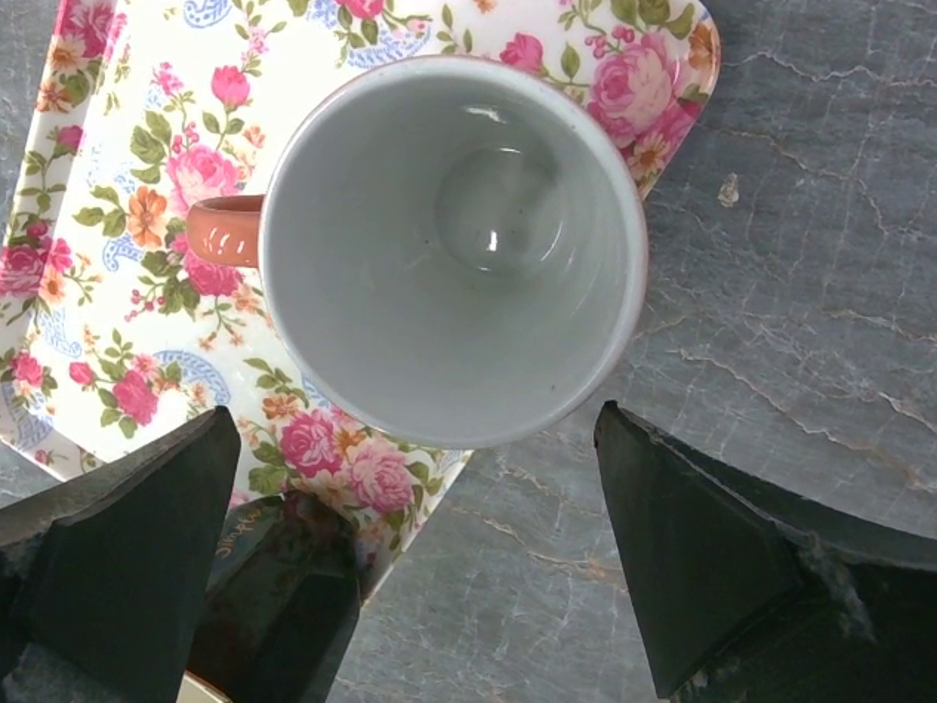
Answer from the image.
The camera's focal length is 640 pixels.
[INFO] the floral tray located at [131, 341] to the cup located at [440, 237] straight line: 6.1 inches
[INFO] the cup located at [440, 237] camera range: 8.8 inches
[INFO] depth to the floral tray located at [131, 341]: 11.3 inches
[INFO] the cup located at [440, 237] span across: 3.2 inches
